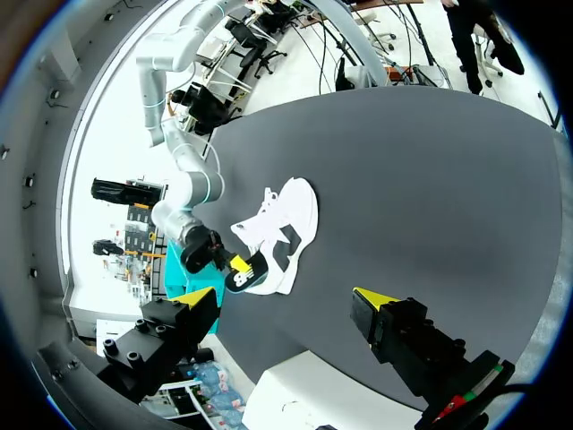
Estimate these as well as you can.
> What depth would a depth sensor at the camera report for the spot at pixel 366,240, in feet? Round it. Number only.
1
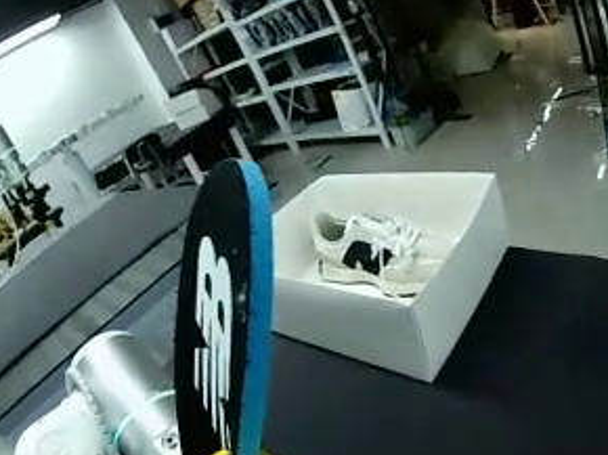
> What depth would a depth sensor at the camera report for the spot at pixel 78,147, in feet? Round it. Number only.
12
